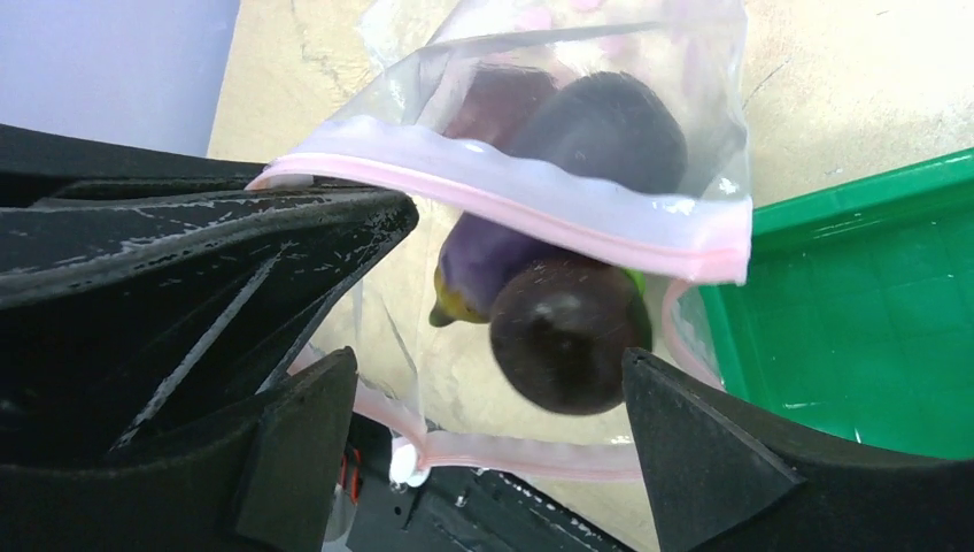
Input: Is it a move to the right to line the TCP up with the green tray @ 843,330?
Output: Yes.
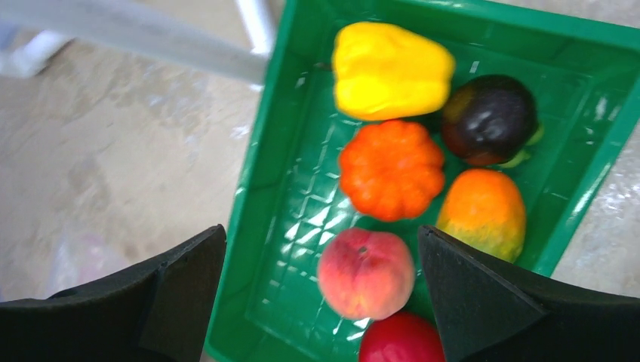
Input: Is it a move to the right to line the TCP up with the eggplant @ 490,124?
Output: Yes.
